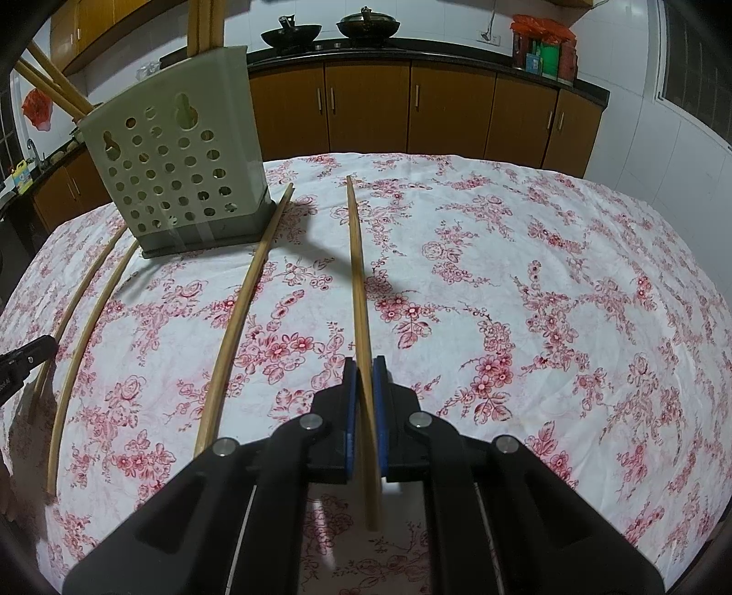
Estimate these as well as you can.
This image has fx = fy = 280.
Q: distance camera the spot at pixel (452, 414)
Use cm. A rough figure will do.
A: Around 12 cm.
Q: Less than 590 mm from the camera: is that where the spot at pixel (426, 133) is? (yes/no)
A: no
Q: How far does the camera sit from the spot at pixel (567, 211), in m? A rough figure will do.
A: 0.24 m from the camera.
